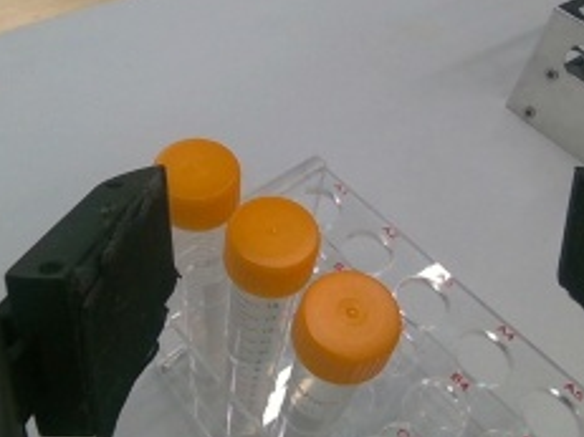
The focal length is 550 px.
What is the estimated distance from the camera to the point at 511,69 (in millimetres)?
379

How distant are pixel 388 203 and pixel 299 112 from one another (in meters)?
0.081

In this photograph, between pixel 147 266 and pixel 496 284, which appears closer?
pixel 147 266

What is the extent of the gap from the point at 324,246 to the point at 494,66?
0.859 feet

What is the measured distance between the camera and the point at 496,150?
12.74 inches

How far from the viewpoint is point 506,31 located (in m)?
0.408

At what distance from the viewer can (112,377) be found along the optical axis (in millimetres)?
74

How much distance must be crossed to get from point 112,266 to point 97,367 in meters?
0.013

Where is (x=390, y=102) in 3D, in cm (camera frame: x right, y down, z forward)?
(6.2, -7.3, 34.1)

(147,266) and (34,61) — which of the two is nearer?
(147,266)

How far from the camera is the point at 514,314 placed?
0.255m

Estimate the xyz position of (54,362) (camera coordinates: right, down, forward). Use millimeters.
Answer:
(-29, 17, 68)

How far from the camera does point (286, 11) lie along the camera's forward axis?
1.291ft

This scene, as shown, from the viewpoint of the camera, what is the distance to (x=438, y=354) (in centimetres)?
16.3

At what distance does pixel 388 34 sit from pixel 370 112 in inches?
3.59

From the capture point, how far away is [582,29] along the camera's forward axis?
28.8 centimetres

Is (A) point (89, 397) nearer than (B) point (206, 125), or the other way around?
(A) point (89, 397)

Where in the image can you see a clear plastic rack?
(484, 392)
